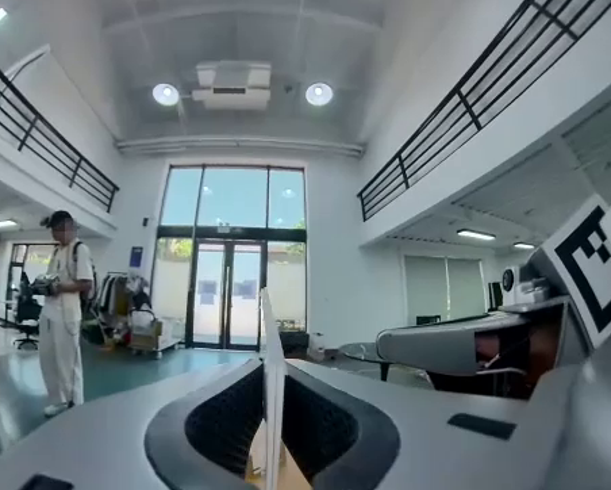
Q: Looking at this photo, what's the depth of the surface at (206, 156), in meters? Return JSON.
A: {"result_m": 4.04}
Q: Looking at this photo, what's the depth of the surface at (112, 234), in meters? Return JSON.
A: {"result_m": 3.10}
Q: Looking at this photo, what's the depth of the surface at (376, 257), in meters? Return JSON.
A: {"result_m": 4.35}
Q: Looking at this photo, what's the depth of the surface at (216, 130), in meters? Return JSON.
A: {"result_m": 4.00}
